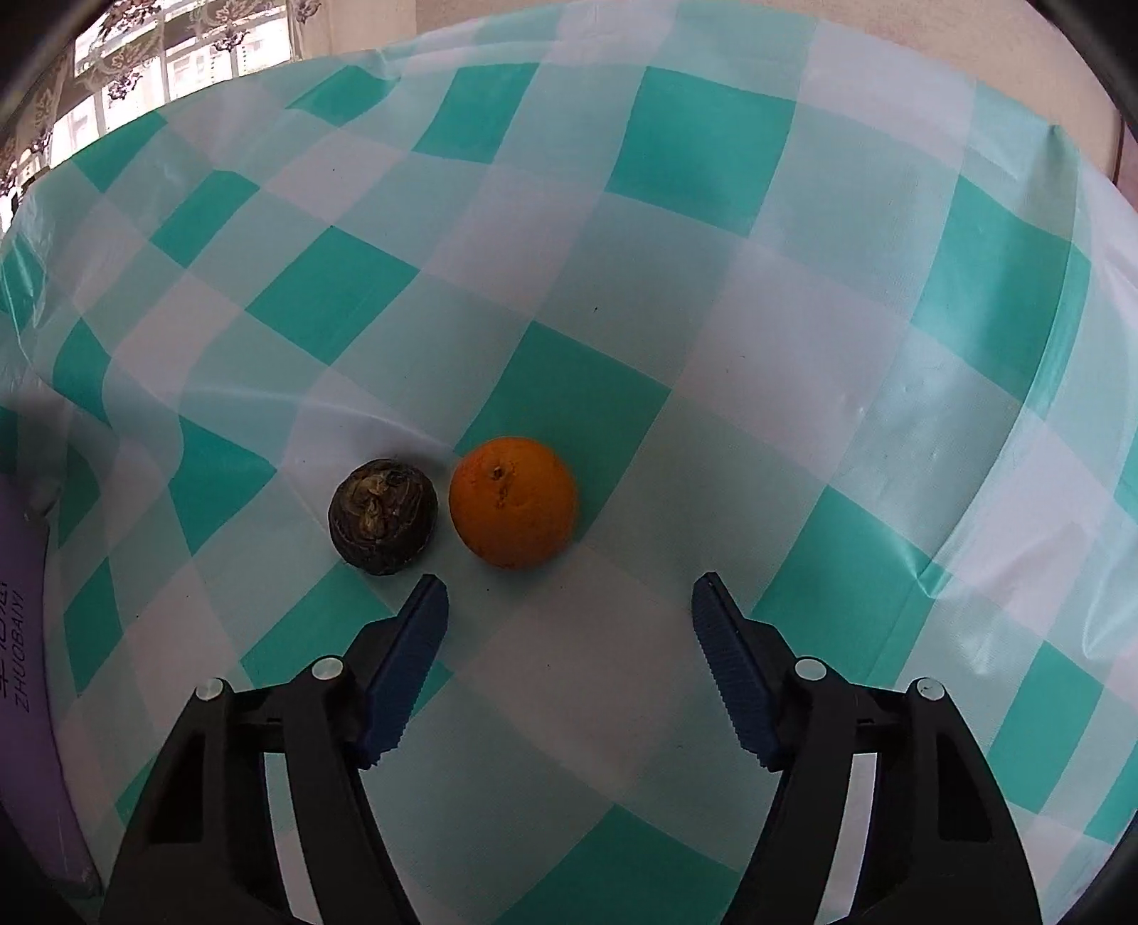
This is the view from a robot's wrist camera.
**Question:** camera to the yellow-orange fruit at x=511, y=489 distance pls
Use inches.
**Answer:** 4.6

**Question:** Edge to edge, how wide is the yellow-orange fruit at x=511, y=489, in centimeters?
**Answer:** 3.7

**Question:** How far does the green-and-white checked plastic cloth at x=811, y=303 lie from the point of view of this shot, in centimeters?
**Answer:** 11.3

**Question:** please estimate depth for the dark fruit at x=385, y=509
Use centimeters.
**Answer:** 12.4

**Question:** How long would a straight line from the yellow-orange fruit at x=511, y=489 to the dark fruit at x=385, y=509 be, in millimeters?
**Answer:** 42

